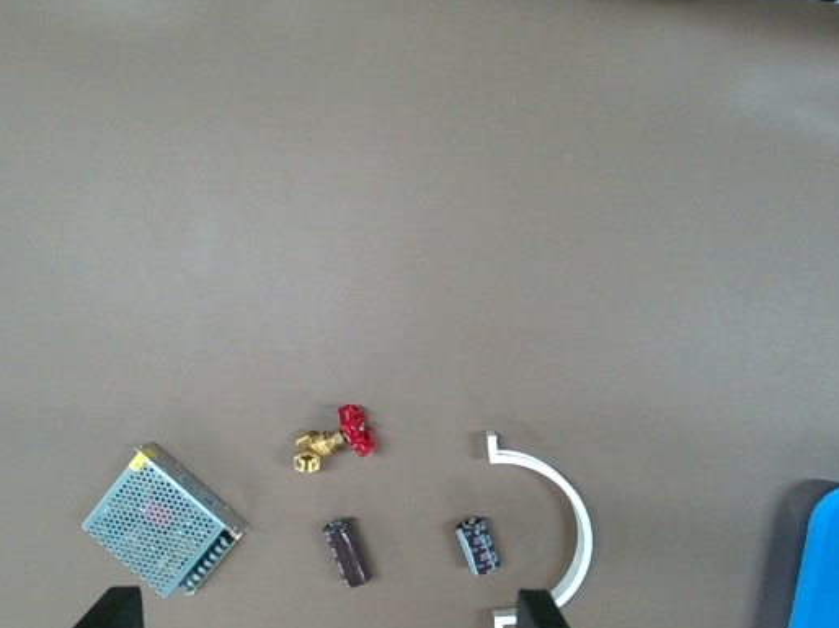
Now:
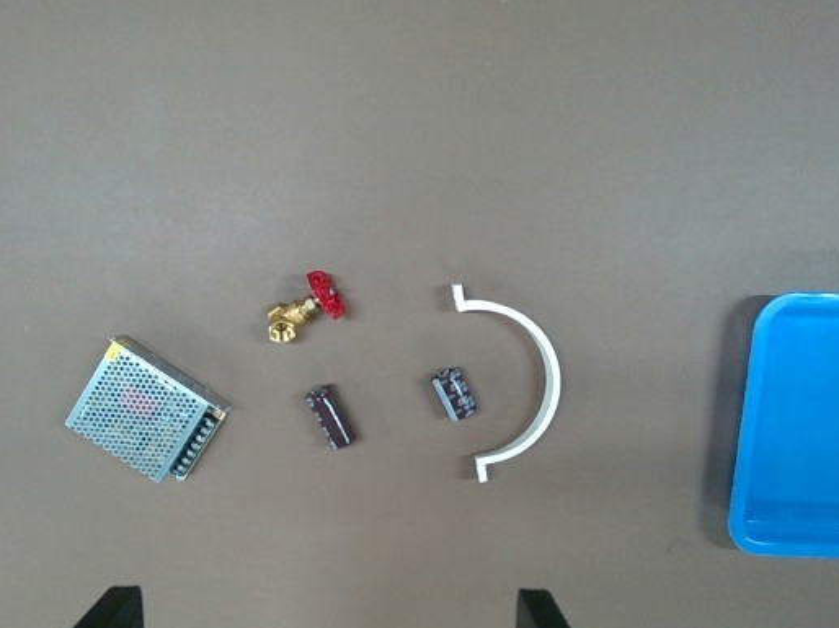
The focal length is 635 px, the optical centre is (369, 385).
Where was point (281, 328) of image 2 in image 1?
[307, 459]
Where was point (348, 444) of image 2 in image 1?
[363, 582]
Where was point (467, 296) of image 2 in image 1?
[501, 445]
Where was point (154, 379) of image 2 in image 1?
[174, 494]
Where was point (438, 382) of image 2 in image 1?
[461, 533]
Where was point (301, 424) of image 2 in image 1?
[316, 555]
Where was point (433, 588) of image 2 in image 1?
out of view
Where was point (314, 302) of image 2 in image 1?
[342, 437]
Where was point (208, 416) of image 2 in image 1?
[223, 536]
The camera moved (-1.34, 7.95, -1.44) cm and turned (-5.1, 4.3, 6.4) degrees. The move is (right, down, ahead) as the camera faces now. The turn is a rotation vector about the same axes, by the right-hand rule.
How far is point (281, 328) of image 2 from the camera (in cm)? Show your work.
Same point in image 1: (307, 459)
Lens distortion: small
Without the rotation = (307, 459) rotated by (5.1, -4.3, -6.4) degrees = (265, 412)
Parallax in y = 412 − 328 = 84 px
Pixels from centre = 412 − 385 = 27 px
Depth = (focal length × move down − pixels from centre × move ahead) ÷ parallax = (635 × 7.95 − 27 × (-1.44)) ÷ 84 = (5048.25 − (-38.88)) ÷ 84 = 5087.13 ÷ 84 = 60.6 cm
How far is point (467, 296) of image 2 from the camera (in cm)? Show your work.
Same point in image 1: (501, 445)
Lens distortion: small
Without the rotation = (501, 445) rotated by (5.1, -4.3, -6.4) degrees = (454, 376)
Parallax in y = 376 − 296 = 80 px
Pixels from centre = 376 − 385 = -9 px
Depth = (focal length × move down − pixels from centre × move ahead) ÷ parallax = (635 × 7.95 − (-9) × (-1.44)) ÷ 80 = (5048.25 − 12.96) ÷ 80 = 5035.29 ÷ 80 = 62.9 cm
